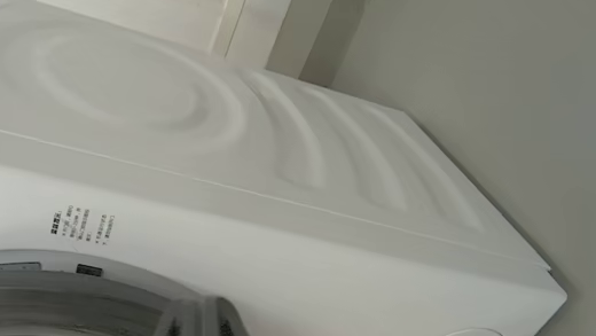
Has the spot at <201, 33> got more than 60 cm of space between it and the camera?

yes

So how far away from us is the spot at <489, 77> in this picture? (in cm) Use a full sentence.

The spot at <489, 77> lies at roughly 77.8 cm from the camera.

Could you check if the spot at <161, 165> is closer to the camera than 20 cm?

no

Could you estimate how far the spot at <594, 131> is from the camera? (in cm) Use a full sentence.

Looking through the camera, the spot at <594, 131> is about 61.1 cm away.

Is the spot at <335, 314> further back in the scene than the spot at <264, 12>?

no

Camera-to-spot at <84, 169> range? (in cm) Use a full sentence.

The distance between the lens and the spot at <84, 169> is 41.0 cm.

